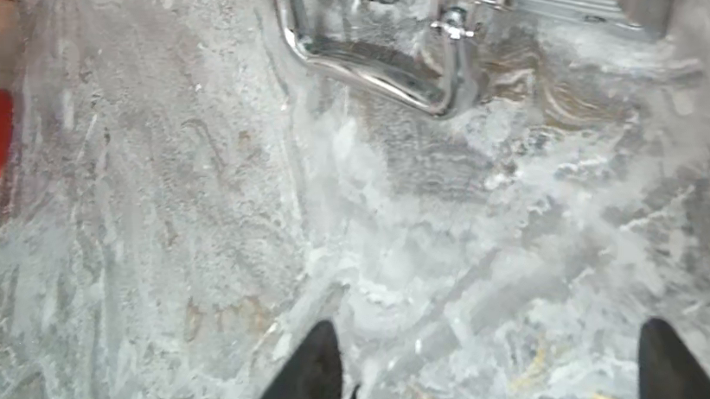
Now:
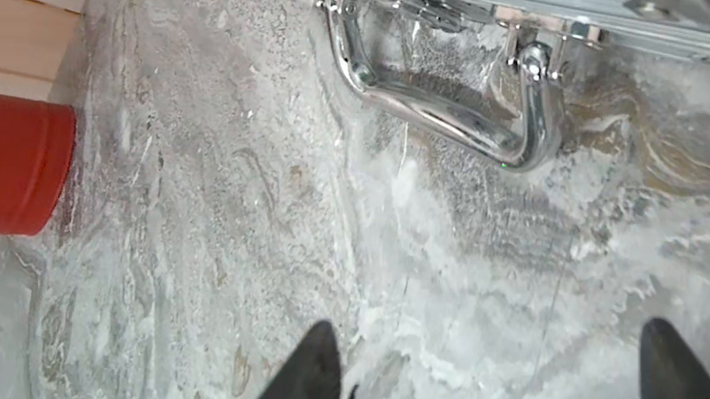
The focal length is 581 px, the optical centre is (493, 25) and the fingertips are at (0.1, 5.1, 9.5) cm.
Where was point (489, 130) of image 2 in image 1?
[419, 88]
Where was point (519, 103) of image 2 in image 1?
[444, 64]
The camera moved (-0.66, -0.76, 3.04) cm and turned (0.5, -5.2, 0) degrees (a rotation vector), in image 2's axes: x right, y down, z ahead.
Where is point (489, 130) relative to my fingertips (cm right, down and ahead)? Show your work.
Same point in image 1: (419, 88)
Lens distortion: small
Without the rotation = (419, 88) rotated by (-0.5, 5.2, 0) degrees = (472, 93)
Shift in y = 93 - 130 = -37 px
Pixels from centre = 93 - 25 = 68 px
Depth = (focal length × move down - pixels from centre × move ahead) / shift = (581 × (-0.76) - 68 × 3.04) / (-37) = (-441.56 - 206.72) / (-37) = -648.28 / (-37) = 17.5 cm
Right of the camera ≈ -0.1 cm
Down from the camera ≈ 3.0 cm
From the fingertips = (right, down, depth) - fingertips = (-0.1, 3.0, 17.5) - (0.1, 5.1, 9.5) = (-0.2, -2.1, 8.0) cm
Between the fingers? no
